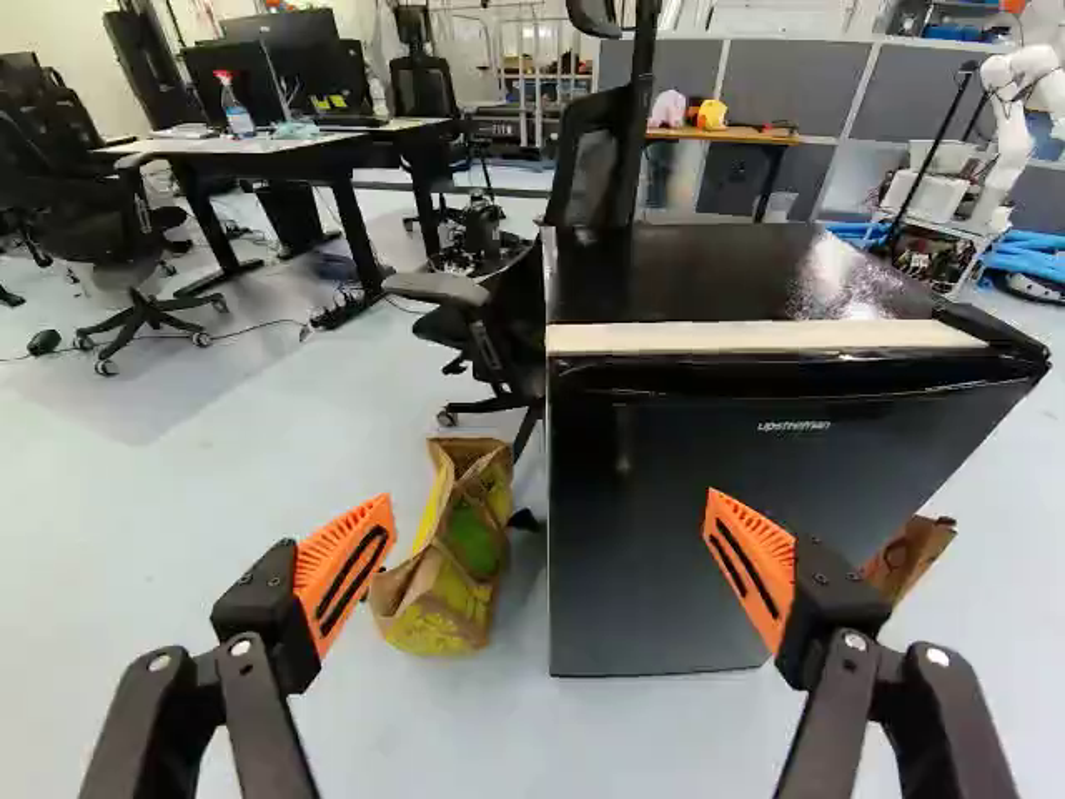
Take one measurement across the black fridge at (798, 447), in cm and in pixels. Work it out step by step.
Real size ≈ 44.6 cm
Opposite edges: (549, 451), (977, 445)
Size in pixels = √((977 − 549)² + (451 − 445)²) = 428 px
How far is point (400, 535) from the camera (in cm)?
110.8
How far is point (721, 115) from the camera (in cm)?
220.9
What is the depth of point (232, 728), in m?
0.09
